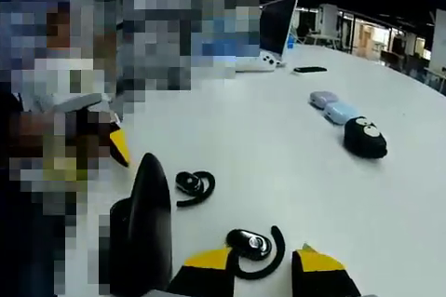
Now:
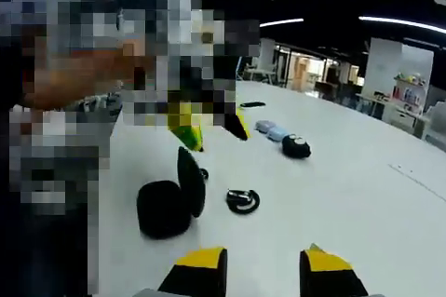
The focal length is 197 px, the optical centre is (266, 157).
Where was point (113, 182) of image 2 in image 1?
[99, 184]
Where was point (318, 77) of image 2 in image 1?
[384, 47]
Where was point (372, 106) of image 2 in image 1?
[440, 82]
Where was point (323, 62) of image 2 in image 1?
[388, 32]
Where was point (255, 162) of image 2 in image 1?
[299, 161]
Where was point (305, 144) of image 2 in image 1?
[380, 137]
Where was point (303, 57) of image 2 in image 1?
[367, 24]
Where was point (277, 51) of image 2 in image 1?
[340, 17]
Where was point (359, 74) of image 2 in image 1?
[426, 46]
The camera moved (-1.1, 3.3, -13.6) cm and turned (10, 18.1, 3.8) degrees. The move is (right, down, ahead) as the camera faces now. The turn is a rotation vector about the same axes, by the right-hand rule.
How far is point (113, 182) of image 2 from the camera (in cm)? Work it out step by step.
Match in image 1: (99, 184)
Lens distortion: too large to triangulate
Estimated depth ~ 23.0 cm
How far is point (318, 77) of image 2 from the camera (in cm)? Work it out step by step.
Match in image 1: (384, 47)
Lens distortion: too large to triangulate
Estimated depth ~ 534.5 cm
